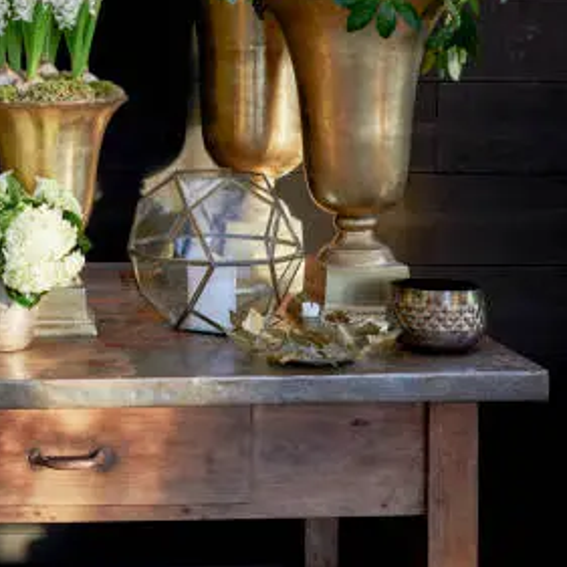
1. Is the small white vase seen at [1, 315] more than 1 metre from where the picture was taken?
Yes
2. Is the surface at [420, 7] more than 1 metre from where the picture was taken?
Yes
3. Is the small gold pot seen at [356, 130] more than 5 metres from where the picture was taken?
No
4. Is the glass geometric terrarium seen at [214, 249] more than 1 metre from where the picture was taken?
Yes
